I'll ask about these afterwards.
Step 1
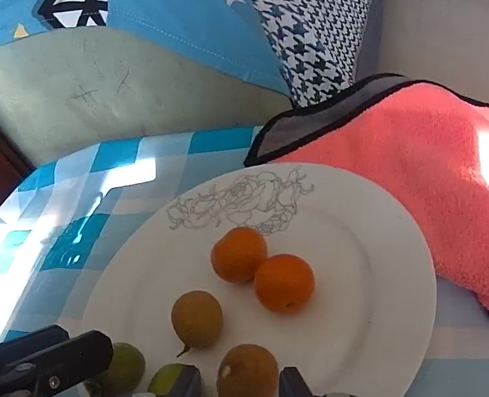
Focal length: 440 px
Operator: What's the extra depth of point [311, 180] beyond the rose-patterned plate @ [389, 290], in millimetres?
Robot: around 72mm
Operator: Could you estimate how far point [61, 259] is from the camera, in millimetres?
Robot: around 337mm
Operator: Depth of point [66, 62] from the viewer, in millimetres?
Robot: around 365mm
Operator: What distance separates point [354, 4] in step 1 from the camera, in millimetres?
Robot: around 700mm
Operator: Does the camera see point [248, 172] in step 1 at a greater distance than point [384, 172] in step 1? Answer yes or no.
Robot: yes
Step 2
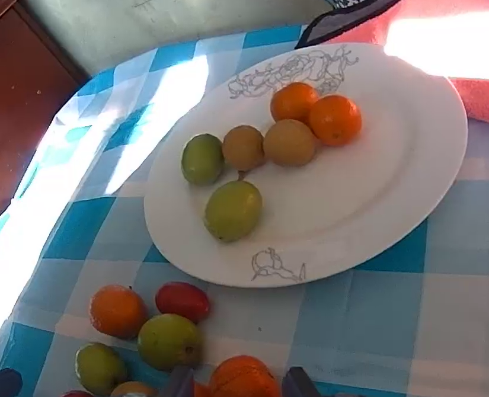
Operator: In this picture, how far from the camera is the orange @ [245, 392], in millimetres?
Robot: around 162mm
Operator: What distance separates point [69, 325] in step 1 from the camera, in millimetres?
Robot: around 279mm
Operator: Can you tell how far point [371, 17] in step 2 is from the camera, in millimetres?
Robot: around 309mm
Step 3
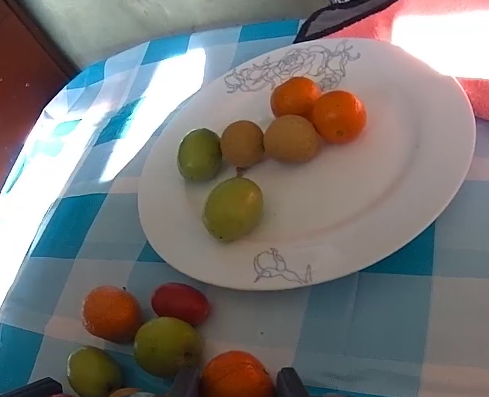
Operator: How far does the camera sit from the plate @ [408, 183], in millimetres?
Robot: around 206mm
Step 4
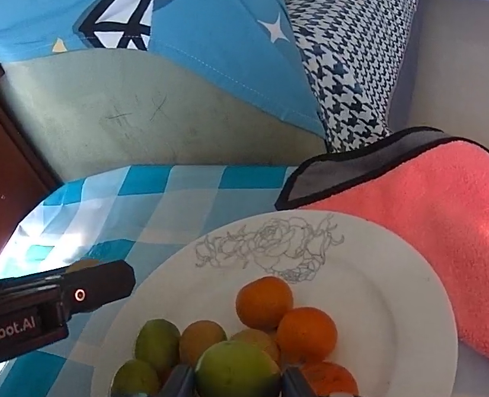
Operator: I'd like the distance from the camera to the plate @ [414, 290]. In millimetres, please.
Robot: around 216mm
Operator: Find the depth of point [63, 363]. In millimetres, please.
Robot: around 275mm
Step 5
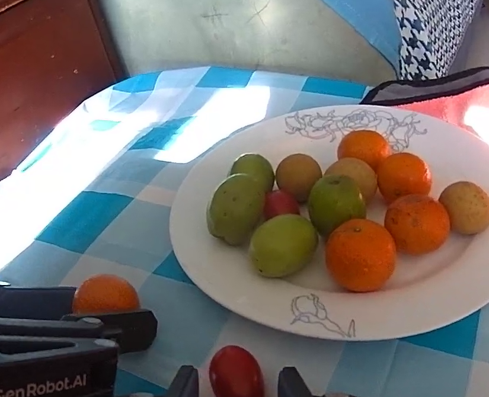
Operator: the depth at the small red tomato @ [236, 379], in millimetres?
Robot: around 149mm
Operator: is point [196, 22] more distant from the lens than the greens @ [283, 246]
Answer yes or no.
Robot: yes
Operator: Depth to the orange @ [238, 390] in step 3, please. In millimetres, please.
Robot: around 125mm
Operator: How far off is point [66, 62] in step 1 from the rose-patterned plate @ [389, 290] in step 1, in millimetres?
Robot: around 330mm
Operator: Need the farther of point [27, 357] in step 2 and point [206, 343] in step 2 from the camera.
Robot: point [27, 357] in step 2
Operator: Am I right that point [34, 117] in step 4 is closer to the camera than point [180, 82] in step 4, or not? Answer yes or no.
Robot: no
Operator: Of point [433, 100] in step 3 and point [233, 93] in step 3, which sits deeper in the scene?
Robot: point [233, 93] in step 3
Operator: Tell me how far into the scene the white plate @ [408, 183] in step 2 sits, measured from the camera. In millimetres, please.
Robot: around 210mm
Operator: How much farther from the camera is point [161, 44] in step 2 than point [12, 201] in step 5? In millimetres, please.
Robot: 122mm
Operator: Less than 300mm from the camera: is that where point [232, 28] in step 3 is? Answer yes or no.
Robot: no
